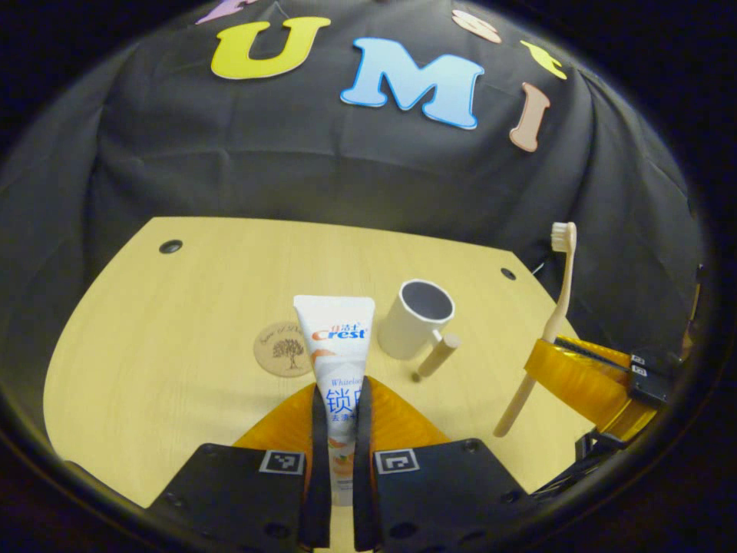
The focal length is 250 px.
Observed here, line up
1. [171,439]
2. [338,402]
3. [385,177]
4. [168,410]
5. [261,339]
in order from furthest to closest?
[385,177] > [261,339] > [168,410] > [171,439] > [338,402]

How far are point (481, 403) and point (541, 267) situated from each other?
972 mm

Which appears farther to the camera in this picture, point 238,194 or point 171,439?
point 238,194

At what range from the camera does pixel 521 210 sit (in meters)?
0.786

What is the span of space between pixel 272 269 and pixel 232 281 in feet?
0.292

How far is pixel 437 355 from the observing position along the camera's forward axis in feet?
0.947

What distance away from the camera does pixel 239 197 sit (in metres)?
0.657

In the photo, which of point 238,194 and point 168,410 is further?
point 238,194

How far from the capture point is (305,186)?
67.2cm

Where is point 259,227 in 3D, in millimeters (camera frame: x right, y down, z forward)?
(-289, -152, 604)

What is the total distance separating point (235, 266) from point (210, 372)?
269mm

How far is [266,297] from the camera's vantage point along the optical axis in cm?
40.1

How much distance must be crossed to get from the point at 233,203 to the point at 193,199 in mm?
154

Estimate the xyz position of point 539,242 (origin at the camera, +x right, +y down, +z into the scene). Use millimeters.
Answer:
(768, -176, 895)

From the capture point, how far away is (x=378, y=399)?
117mm

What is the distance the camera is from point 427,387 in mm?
335

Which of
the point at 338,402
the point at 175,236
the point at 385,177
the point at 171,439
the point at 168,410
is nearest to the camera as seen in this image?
the point at 338,402

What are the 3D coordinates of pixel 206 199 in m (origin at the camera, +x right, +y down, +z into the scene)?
(-0.516, -0.294, 0.638)

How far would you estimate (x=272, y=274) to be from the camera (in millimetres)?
460

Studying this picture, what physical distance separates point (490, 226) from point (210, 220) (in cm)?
94.3

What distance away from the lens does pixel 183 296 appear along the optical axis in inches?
13.53

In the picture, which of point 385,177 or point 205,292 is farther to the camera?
point 385,177

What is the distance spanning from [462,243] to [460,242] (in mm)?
61
